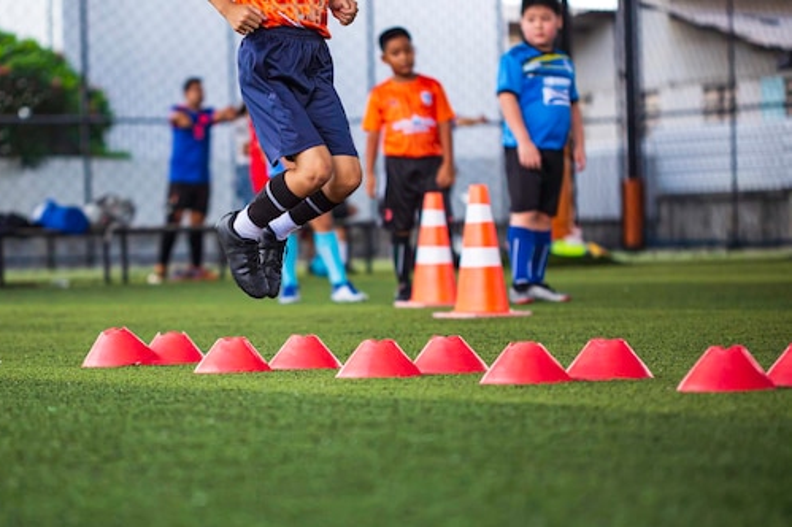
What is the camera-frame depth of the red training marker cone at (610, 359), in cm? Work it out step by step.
Opposite edges: (567, 372), (651, 372)
True size across the view ≈ 26.8 cm
Size in the image = 651 − 567 = 84 px
Focal length ≈ 2600 px
Depth = focal length × true size ÷ size in the image = 2600 × 26.8 ÷ 84 = 829.5 cm
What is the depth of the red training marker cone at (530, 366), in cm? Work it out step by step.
Opposite edges: (480, 379), (570, 379)
True size across the view ≈ 27.8 cm
Size in the image = 570 − 480 = 90 px
Depth = focal length × true size ÷ size in the image = 2600 × 27.8 ÷ 90 = 803.1 cm
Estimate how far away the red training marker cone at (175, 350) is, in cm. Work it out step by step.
Opposite edges: (149, 347), (196, 345)
True size across the view ≈ 18.1 cm
Size in the image = √((196 − 149)² + (347 − 345)²) = 47 px
Depth = focal length × true size ÷ size in the image = 2600 × 18.1 ÷ 47 = 1001.3 cm
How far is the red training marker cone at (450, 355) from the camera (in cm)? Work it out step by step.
Opposite edges: (414, 362), (484, 362)
True size across the view ≈ 23.7 cm
Size in the image = 484 − 414 = 70 px
Depth = focal length × true size ÷ size in the image = 2600 × 23.7 ÷ 70 = 880.3 cm
